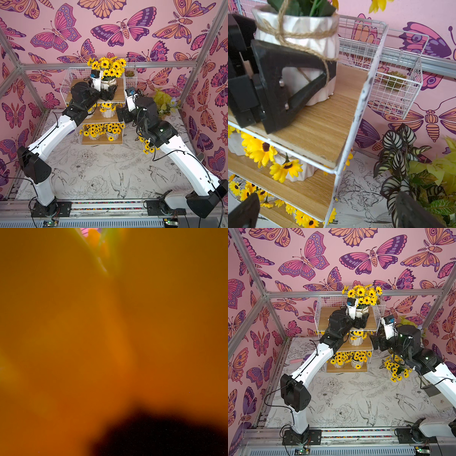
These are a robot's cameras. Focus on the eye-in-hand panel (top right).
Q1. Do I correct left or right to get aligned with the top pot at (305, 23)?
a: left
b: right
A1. a

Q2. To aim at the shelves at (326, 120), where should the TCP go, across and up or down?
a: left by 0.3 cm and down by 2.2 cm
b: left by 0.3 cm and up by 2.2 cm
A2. b

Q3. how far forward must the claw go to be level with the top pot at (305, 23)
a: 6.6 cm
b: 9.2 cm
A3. a

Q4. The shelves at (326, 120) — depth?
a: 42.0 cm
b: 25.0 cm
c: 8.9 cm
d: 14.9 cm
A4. d

